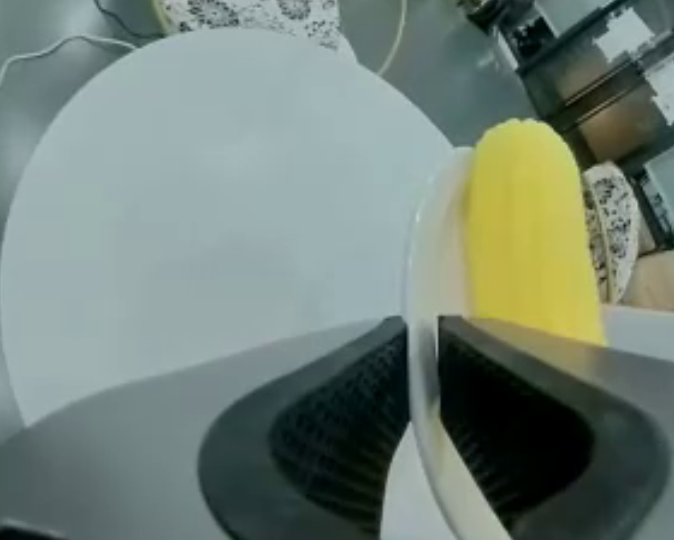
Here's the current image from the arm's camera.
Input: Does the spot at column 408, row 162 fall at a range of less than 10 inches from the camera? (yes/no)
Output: No.
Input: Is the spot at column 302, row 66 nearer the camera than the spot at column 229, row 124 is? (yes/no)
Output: No.
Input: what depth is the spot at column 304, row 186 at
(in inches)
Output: The spot at column 304, row 186 sits about 11.9 inches away.
